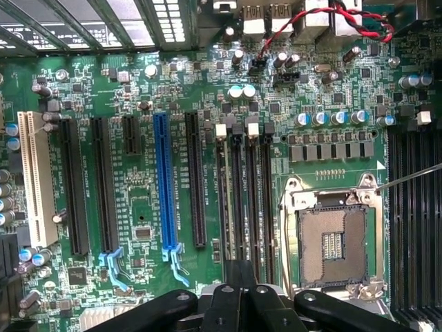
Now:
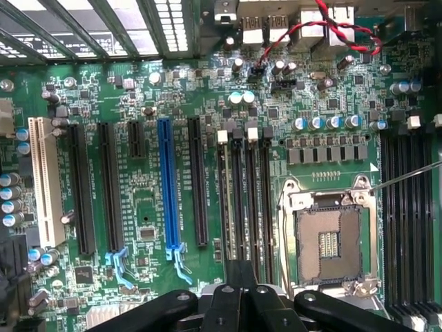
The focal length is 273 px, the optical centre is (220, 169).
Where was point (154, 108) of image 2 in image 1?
[150, 103]
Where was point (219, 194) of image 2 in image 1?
[218, 192]
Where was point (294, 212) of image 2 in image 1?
[296, 212]
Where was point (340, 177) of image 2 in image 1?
[345, 175]
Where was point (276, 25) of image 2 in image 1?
[279, 15]
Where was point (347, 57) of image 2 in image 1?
[353, 49]
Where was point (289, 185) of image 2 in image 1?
[291, 183]
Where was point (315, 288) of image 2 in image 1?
[318, 290]
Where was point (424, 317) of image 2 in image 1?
[432, 322]
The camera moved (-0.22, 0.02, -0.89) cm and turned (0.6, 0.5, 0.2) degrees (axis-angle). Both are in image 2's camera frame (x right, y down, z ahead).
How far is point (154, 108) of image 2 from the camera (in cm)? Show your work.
Same point in image 1: (150, 103)
Lens distortion: small
Corrected for the turn = (150, 103) rotated by (-0.6, -0.5, -0.2) degrees = (147, 106)
Disparity in x = 147 − 154 = -7 px, too small to triangulate
Depth ≈ 19.3 cm
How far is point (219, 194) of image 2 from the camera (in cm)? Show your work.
Same point in image 1: (218, 192)
Lens distortion: small
Corrected for the turn = (218, 192) rotated by (-0.6, -0.5, -0.2) degrees = (216, 195)
Disparity in x = 216 − 219 = -3 px, too small to triangulate
Depth ≈ 19.9 cm
